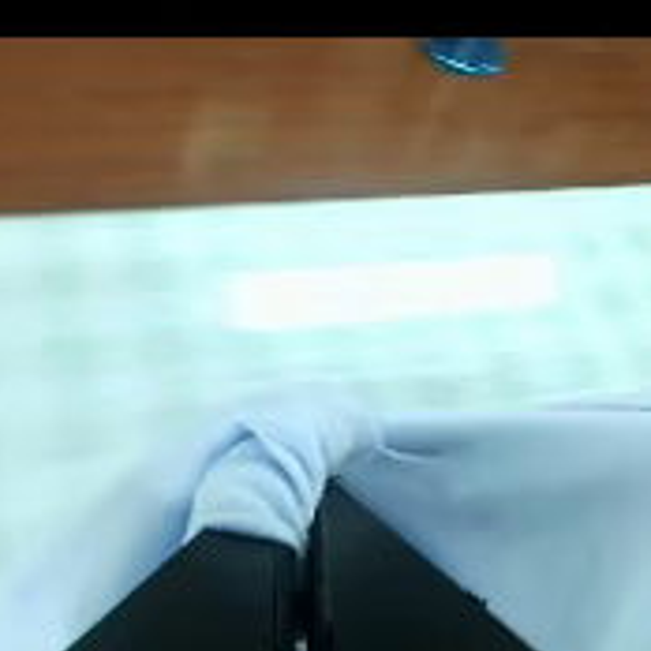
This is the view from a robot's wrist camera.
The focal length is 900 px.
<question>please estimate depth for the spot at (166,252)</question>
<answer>around 80.6 cm</answer>
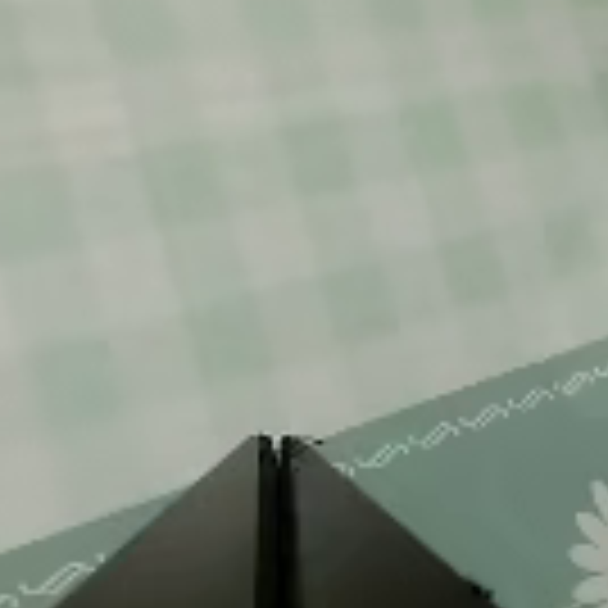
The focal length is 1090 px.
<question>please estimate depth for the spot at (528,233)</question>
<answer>around 61.7 cm</answer>
